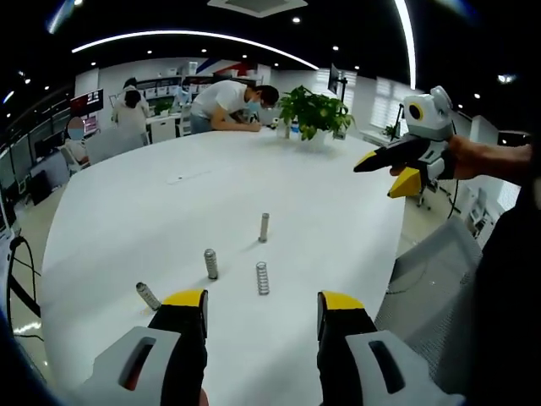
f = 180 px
Say which is nearer to the lens: pixel [249, 156] or pixel [149, 123]. Pixel [249, 156].
Say which is nearer to the lens: pixel [362, 225] or pixel [210, 69]. Pixel [362, 225].
Say which is nearer to the lens: pixel [231, 103] or pixel [298, 210]. Pixel [298, 210].
What is the true 3D distance from pixel [298, 210] to pixel [234, 62]? About 674.8 centimeters.
How much is the distance from pixel [210, 69] to pixel [231, 103]? About 533.2 centimeters.
Is pixel [234, 62] nearer than 280 centimeters to the camera or not? No.
Can you estimate how far pixel [149, 123] is from pixel [362, 225]? About 302.8 centimeters.
